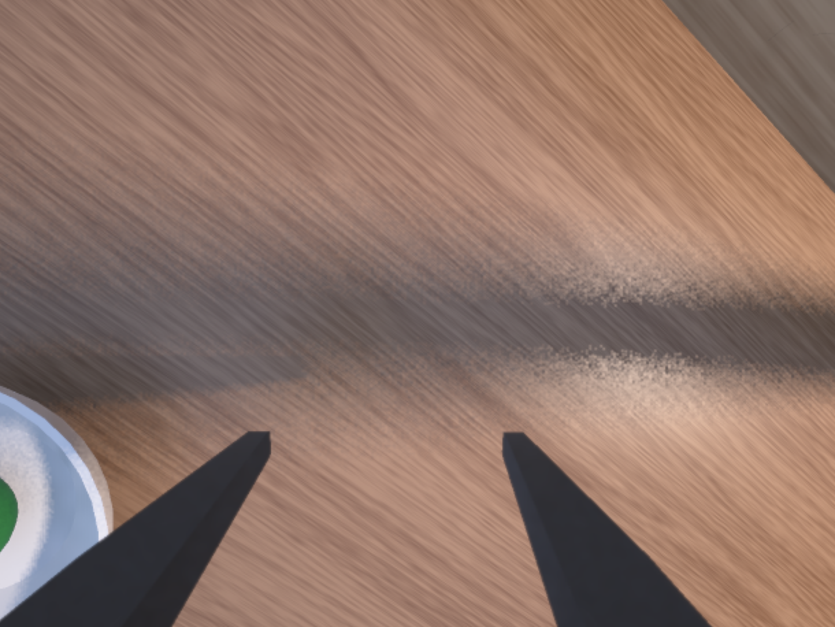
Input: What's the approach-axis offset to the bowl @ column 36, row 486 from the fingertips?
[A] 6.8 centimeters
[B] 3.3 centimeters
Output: B
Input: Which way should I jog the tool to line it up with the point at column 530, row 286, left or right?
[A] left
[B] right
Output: B
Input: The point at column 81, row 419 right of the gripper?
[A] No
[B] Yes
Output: A
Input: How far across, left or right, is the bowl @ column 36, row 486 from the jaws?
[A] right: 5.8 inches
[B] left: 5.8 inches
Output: B
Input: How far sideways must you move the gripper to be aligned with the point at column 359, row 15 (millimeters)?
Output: left: 18 millimeters
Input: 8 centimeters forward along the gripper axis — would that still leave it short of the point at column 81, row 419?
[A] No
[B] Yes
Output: A
